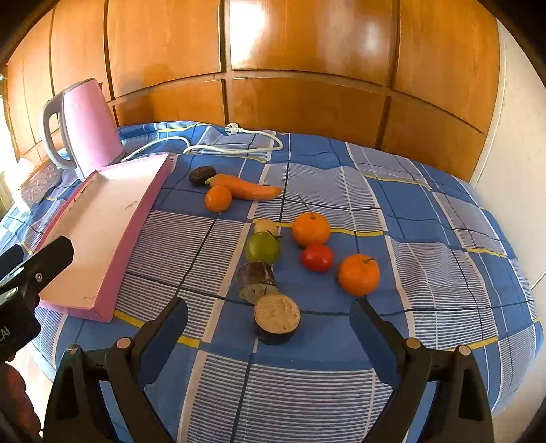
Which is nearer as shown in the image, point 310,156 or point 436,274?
point 436,274

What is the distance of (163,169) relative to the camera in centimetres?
30.3

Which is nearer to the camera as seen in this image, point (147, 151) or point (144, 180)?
point (144, 180)

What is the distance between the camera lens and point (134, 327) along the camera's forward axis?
148 mm

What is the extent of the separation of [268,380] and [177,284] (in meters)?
0.119

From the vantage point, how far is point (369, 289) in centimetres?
16.6

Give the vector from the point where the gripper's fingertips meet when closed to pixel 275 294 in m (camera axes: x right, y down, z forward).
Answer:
(0.004, 0.006, 0.025)

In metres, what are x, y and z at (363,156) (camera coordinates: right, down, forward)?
(0.206, -0.175, 0.395)

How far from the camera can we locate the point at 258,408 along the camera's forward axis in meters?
0.112

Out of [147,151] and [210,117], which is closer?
[147,151]

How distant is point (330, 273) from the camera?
19.9 cm

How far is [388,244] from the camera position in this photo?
0.222 metres

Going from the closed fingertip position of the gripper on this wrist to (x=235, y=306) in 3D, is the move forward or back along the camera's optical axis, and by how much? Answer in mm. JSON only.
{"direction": "forward", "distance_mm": 43}

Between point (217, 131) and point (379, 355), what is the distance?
523 millimetres

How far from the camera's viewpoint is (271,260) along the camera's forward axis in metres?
0.196

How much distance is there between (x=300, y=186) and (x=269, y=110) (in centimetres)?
26.7

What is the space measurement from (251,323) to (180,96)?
550 mm

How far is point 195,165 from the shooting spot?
340 millimetres

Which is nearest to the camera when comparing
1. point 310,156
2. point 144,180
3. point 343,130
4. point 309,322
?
point 309,322

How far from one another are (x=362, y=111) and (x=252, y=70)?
27.9cm

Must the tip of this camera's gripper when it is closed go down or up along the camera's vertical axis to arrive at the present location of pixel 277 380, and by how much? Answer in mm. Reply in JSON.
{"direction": "down", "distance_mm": 68}

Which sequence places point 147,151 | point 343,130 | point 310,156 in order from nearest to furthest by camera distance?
point 310,156 → point 147,151 → point 343,130

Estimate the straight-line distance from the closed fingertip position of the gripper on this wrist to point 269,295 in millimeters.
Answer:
25

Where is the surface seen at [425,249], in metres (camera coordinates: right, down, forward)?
(0.205, 0.015, 0.217)

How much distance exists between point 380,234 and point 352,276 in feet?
0.328

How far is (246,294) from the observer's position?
0.164m

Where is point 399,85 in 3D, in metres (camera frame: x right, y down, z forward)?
(0.311, -0.361, 0.322)
